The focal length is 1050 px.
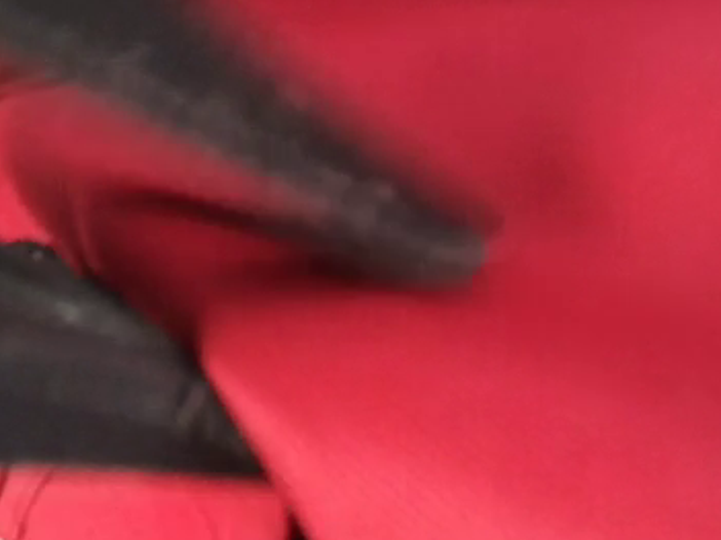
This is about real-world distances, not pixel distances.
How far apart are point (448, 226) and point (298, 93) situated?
1.9 centimetres

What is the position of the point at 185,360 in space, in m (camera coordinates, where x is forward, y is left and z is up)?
(0.079, 0.013, -0.007)

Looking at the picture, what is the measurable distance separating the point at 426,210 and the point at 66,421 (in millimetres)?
33

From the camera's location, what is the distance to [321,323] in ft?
0.277

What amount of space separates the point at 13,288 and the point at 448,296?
1.65 inches

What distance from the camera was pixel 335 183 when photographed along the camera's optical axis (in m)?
0.078

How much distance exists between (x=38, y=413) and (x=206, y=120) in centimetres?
2.4

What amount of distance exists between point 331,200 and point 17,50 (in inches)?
1.02

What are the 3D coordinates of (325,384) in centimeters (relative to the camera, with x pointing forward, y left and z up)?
(7.8, 0.3, -0.9)

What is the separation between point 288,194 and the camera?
0.252 ft

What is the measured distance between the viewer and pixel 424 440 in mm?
77

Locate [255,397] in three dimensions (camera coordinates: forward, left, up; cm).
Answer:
(7.8, 0.8, -1.0)

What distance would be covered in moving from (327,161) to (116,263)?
0.115 ft

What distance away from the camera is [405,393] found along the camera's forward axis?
7.9 cm

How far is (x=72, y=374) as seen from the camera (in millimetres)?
73

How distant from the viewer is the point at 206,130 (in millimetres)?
71

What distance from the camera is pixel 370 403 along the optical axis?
7.8 cm

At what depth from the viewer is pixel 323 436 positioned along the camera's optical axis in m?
0.076
